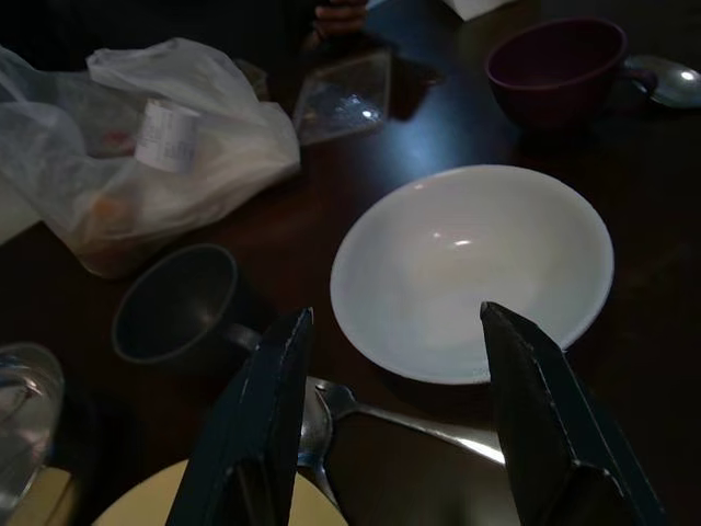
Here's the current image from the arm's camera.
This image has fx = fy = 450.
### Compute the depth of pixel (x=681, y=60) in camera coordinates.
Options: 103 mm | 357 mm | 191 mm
357 mm

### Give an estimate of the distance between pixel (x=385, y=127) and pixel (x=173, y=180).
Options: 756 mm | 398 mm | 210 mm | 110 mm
210 mm

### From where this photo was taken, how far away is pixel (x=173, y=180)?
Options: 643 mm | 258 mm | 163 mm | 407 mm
407 mm

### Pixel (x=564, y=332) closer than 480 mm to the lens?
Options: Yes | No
Yes

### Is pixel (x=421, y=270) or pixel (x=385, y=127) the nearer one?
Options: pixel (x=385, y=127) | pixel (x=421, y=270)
pixel (x=421, y=270)

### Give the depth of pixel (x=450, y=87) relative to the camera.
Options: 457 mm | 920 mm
457 mm

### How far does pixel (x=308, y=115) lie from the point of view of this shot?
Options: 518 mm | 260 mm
518 mm

